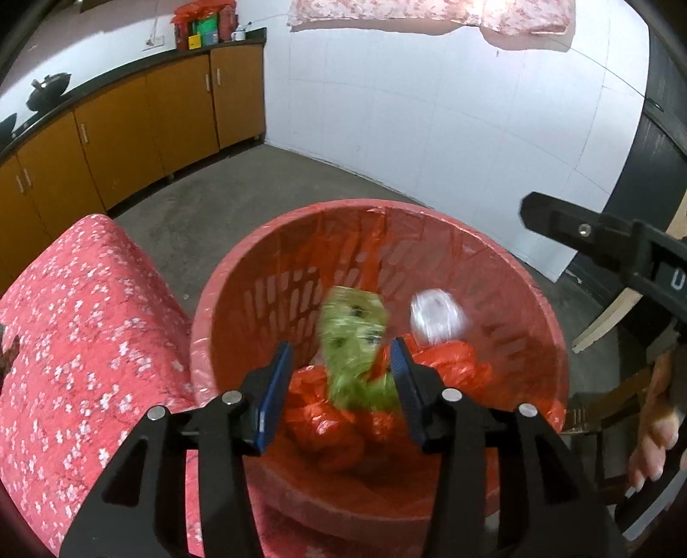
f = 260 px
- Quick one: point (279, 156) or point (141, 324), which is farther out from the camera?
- Point (279, 156)
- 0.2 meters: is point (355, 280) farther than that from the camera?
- Yes
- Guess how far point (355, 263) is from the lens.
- Approx. 0.295 meters
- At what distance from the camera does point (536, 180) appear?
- Approx. 0.746 meters
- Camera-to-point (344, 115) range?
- Approx. 1.145 meters
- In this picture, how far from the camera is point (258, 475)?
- Approx. 0.091 meters
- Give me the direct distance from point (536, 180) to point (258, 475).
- Approx. 1.106 meters
